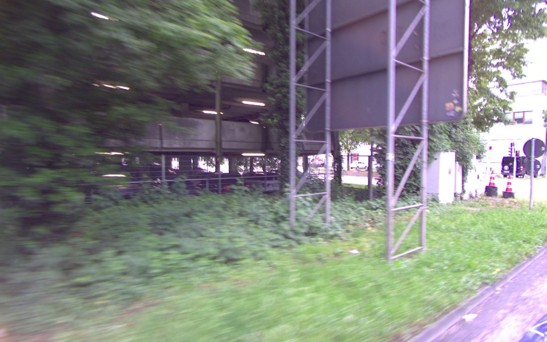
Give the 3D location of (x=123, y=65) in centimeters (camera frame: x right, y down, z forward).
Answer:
(-165, -111, 361)

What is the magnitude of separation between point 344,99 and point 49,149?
4.91 m

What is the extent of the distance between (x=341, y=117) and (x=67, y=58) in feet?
15.3

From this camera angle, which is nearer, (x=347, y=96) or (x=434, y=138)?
(x=347, y=96)

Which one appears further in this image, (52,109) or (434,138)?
(434,138)

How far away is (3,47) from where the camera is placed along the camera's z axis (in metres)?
3.74

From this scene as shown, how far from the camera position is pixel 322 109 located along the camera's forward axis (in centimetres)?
691

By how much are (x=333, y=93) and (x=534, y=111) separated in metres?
53.1

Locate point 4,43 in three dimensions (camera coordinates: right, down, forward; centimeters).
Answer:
(-271, -123, 332)

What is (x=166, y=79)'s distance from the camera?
4.81m

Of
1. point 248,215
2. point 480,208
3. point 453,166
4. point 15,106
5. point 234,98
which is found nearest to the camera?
point 15,106

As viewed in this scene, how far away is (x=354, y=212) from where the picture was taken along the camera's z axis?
8341 mm

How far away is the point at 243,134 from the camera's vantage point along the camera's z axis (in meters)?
15.2

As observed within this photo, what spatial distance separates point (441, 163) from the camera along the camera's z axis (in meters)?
10.3

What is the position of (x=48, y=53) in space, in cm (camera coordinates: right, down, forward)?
(-241, -121, 353)

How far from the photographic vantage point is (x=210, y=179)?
14.4 meters

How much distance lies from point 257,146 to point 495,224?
34.6 feet

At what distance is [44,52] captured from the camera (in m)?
3.28

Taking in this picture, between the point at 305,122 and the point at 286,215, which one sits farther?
the point at 286,215

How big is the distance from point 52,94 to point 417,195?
1041 centimetres

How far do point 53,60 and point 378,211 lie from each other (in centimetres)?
763

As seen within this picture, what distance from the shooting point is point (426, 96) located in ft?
16.7

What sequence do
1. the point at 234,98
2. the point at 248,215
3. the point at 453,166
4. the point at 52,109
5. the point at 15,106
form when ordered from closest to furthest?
the point at 15,106 → the point at 52,109 → the point at 248,215 → the point at 453,166 → the point at 234,98
